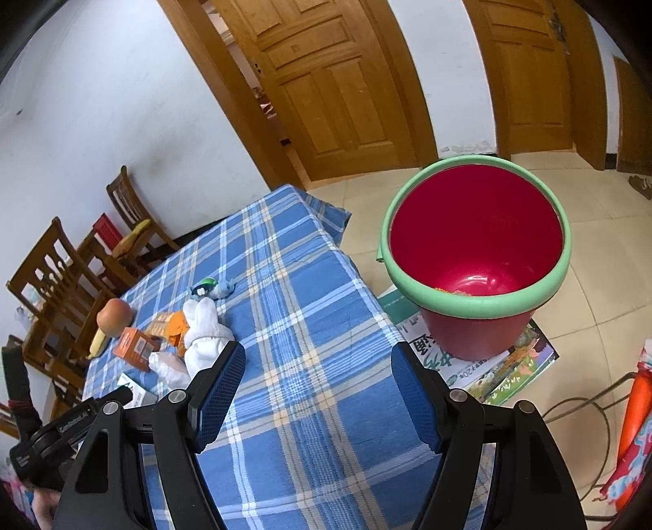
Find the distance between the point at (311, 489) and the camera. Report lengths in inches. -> roughly 4.8 inches
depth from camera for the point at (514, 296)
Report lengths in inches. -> roughly 6.5 inches
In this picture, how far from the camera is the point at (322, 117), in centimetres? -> roughly 132.9 centimetres
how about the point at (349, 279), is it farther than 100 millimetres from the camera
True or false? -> true
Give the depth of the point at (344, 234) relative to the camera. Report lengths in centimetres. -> roughly 121.1 centimetres
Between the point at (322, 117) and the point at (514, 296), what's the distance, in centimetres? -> roughly 155.0 centimetres
